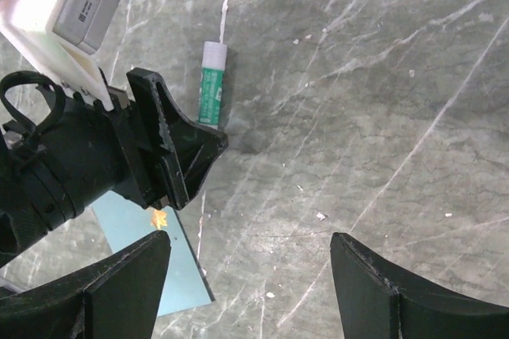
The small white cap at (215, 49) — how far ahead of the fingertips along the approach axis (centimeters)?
Around 20.5 cm to go.

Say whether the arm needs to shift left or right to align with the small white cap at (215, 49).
I'd say left.

